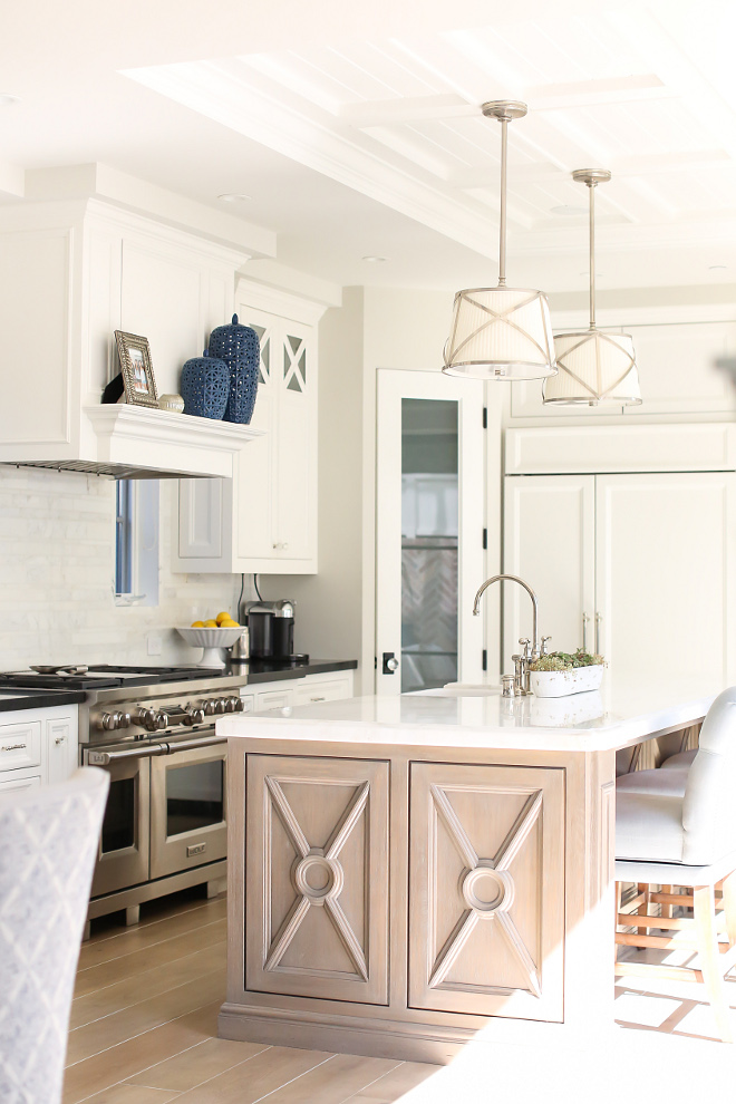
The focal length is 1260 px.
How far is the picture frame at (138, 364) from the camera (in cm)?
442.6
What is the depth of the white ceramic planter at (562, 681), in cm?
385.2
